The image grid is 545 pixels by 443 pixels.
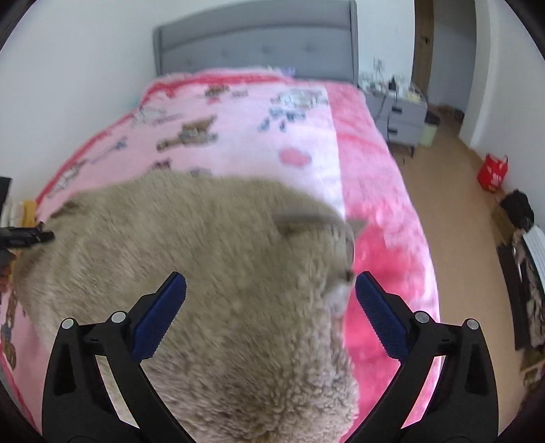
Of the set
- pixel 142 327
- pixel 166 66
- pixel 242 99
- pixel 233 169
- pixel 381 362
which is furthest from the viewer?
pixel 166 66

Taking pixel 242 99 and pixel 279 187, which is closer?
pixel 279 187

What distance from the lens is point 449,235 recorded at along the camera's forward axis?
0.819 metres

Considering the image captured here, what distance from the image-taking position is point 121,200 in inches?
9.82

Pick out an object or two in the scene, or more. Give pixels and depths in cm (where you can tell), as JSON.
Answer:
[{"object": "bedside cabinet", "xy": [402, 115], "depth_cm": 106.0}, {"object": "grey headboard", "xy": [254, 39], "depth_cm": 103.9}, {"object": "red bag", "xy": [492, 172]}]

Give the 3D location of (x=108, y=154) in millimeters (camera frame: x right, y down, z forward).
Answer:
(-617, -248, 594)

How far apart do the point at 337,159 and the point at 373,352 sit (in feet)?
1.270

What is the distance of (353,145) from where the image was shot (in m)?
0.487

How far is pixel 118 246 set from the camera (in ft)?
0.642

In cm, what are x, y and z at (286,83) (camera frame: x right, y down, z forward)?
(7.1, -70.6, 92.7)

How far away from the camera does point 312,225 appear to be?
0.705 feet

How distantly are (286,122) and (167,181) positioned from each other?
43.8 centimetres

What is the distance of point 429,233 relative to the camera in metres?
0.849

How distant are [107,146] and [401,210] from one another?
1.036m

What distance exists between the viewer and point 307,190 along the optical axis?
37.9 cm

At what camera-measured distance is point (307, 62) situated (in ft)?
3.575

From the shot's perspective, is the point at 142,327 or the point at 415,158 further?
the point at 415,158

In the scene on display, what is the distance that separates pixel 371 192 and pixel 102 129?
58.36 inches
